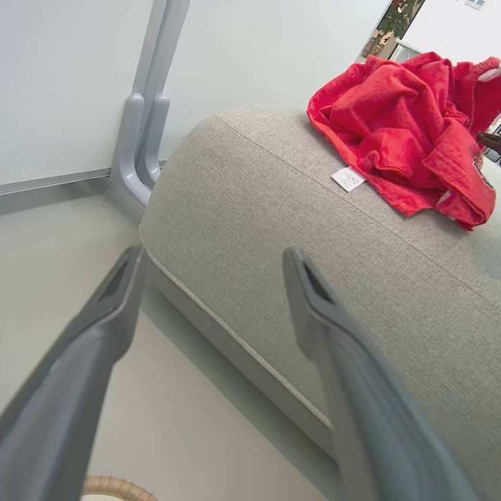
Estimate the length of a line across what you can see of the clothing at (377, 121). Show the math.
Actual span ≈ 17.9 cm
Endpoints: (308, 107), (475, 142)
Apparent span = √((475 - 308)² + (142 - 107)²) = 171 px
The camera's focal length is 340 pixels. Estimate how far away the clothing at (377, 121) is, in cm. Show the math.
Distance from the camera = focal length · actual span / apparent span = 340 · 17.9 / 171 = 35.6 cm
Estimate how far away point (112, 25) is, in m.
0.507
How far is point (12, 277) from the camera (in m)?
0.507
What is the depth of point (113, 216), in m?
0.712
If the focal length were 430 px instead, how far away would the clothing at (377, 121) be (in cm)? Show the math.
Distance from the camera = focal length · actual span / apparent span = 430 · 17.9 / 171 = 45.0 cm
